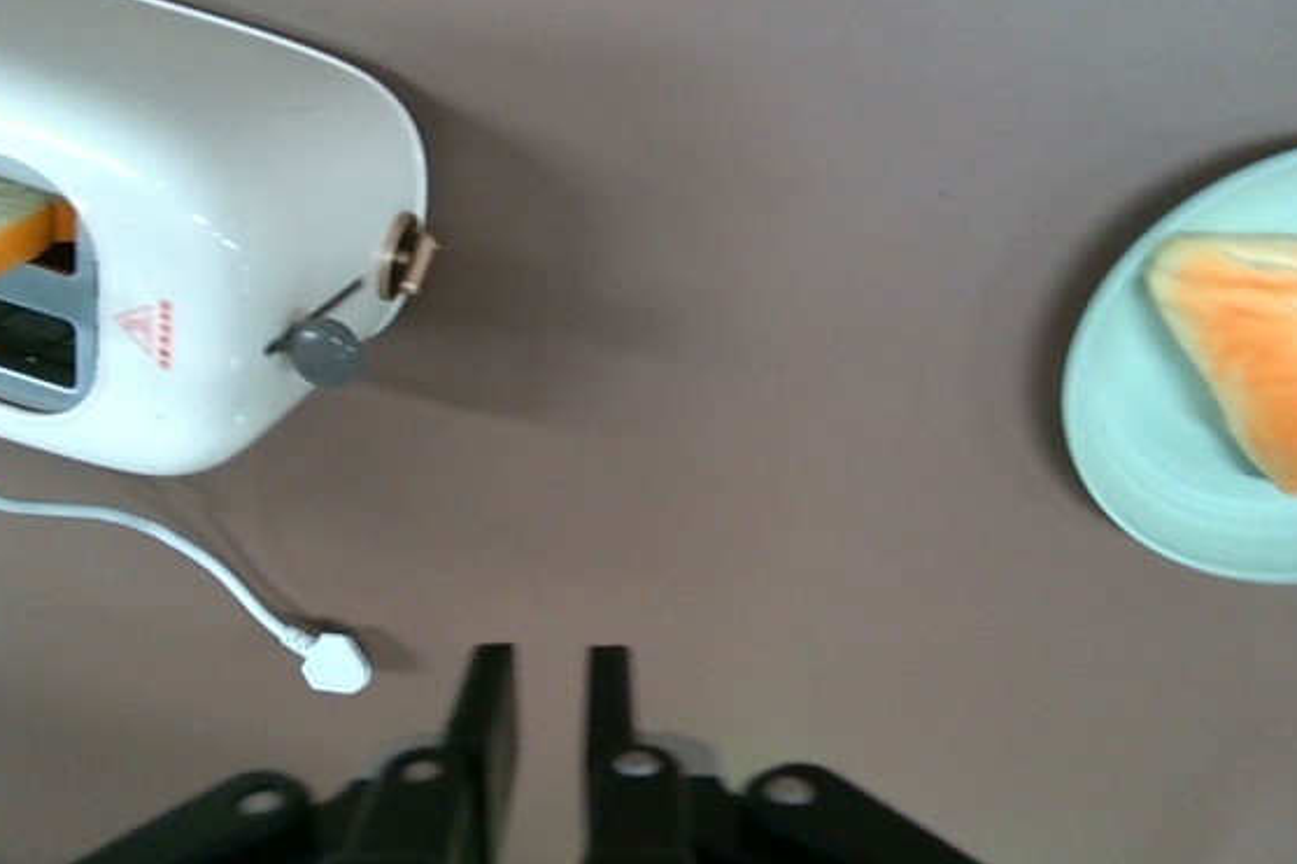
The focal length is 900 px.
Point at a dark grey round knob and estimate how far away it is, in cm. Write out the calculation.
Location: (327, 350)
Endpoints: (296, 324), (351, 379)
Size in pixels = √((351 - 296)² + (379 - 324)²) = 78 px
Real size ≈ 2.5 cm
Depth = focal length · real size / size in pixels = 900 · 2.5 / 78 = 28.8 cm
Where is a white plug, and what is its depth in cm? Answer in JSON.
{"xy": [336, 667], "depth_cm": 51.8}
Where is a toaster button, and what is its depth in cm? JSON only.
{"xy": [408, 255], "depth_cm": 38.4}
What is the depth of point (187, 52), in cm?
32.9
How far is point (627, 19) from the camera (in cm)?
37.1
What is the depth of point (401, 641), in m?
0.528
